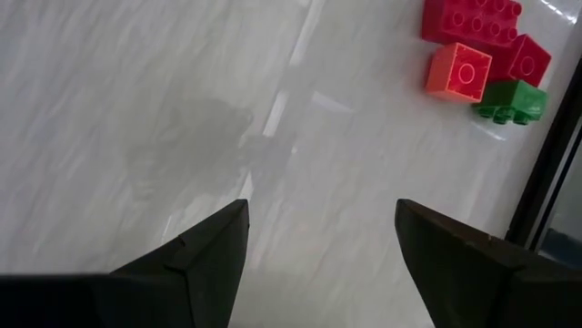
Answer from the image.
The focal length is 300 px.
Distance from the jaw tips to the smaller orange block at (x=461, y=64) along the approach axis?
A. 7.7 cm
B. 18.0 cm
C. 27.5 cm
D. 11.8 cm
D
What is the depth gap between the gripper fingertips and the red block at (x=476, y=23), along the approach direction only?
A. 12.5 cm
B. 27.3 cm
A
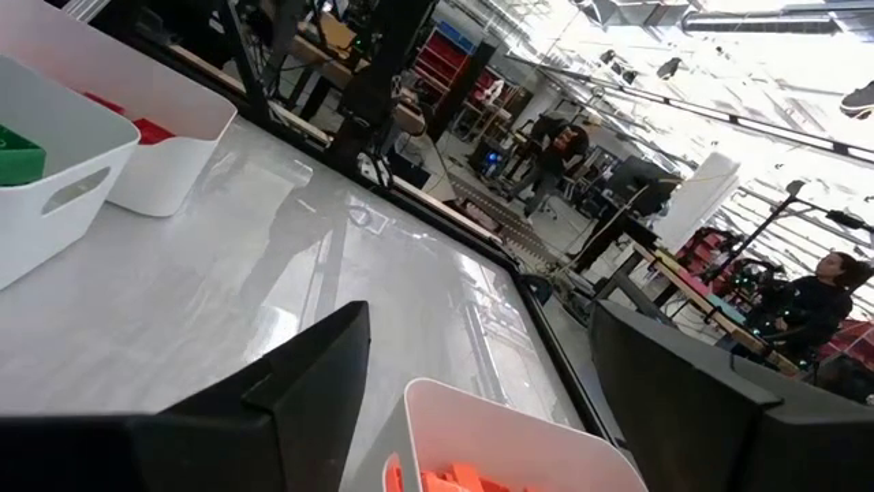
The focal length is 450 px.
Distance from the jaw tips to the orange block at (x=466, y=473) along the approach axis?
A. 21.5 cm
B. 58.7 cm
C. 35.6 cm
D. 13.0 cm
D
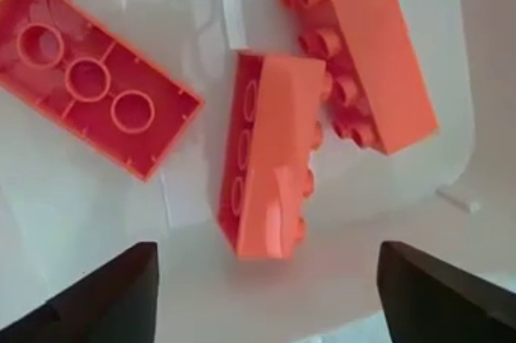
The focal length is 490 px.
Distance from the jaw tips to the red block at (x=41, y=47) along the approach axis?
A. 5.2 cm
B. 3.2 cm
A
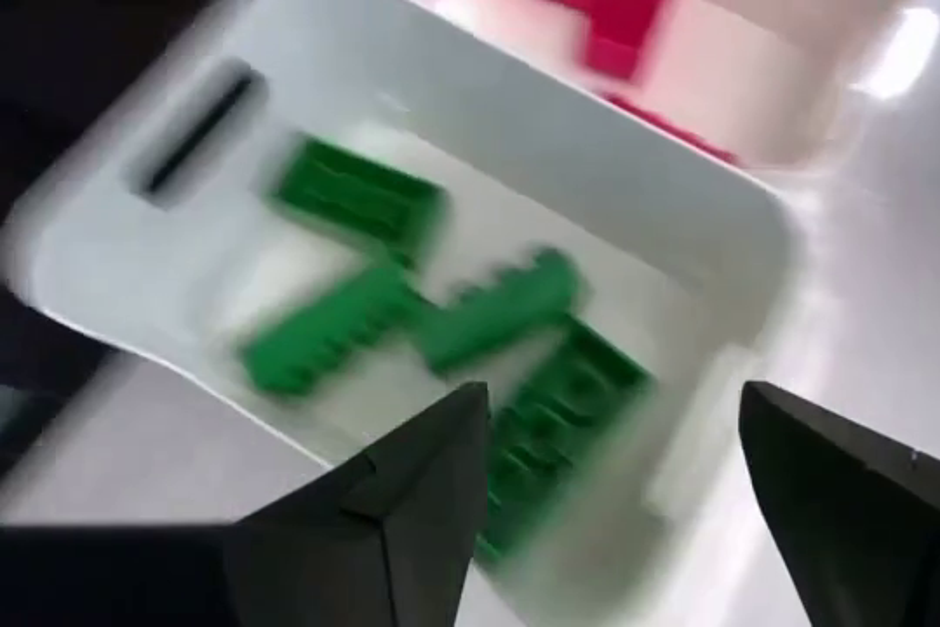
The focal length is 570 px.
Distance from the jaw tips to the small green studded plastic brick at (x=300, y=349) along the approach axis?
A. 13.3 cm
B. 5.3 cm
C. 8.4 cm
C
